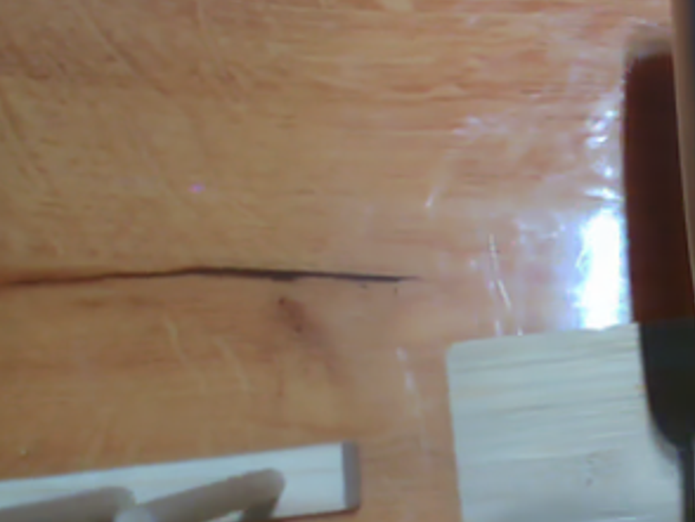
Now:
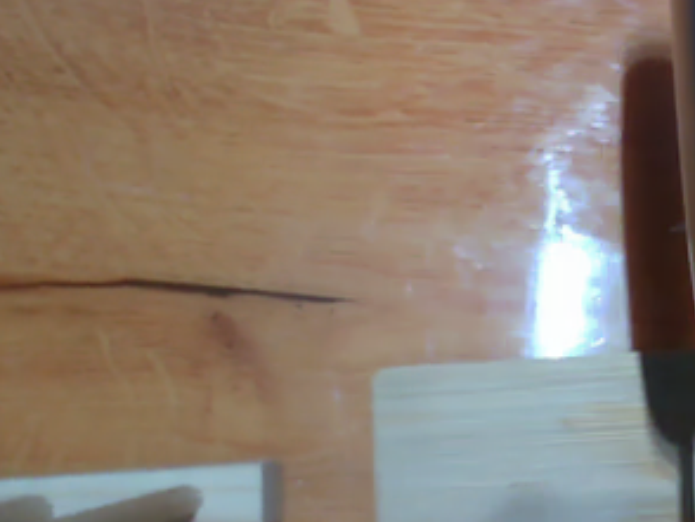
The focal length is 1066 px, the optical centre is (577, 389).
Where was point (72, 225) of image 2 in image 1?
[133, 216]
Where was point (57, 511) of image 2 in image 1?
[140, 498]
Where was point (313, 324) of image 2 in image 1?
[380, 304]
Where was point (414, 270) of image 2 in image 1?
[479, 245]
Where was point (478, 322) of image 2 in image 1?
[544, 293]
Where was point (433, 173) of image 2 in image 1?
[493, 146]
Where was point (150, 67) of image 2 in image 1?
[202, 53]
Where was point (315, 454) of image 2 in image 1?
[389, 434]
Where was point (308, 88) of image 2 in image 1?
[362, 67]
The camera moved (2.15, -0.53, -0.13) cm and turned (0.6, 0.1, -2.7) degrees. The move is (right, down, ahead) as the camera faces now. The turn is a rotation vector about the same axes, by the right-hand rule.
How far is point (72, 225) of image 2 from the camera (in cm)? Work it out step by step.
Same point in image 1: (133, 216)
Lens distortion: small
Corrected for the turn = (133, 216) rotated by (-0.6, -0.1, 2.7) degrees = (140, 207)
Disparity in x = 140 − 72 = 68 px
Pixels from centre = 140 − 577 = -437 px
Depth = (focal length × move right − pixels from centre × move ahead) ÷ disparity = (1066 × 2.15 − (-437) × (-0.13)) ÷ 68 = (2291.9 − 56.81) ÷ 68 = 2235.09 ÷ 68 = 32.9 cm
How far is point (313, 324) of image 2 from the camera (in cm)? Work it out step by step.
Same point in image 1: (380, 304)
Lens distortion: small
Corrected for the turn = (380, 304) rotated by (-0.6, -0.1, 2.7) degrees = (382, 306)
Disparity in x = 382 − 313 = 69 px
Pixels from centre = 382 − 577 = -195 px
Depth = (focal length × move right − pixels from centre × move ahead) ÷ disparity = (1066 × 2.15 − (-195) × (-0.13)) ÷ 69 = (2291.9 − 25.35) ÷ 69 = 2266.55 ÷ 69 = 32.8 cm
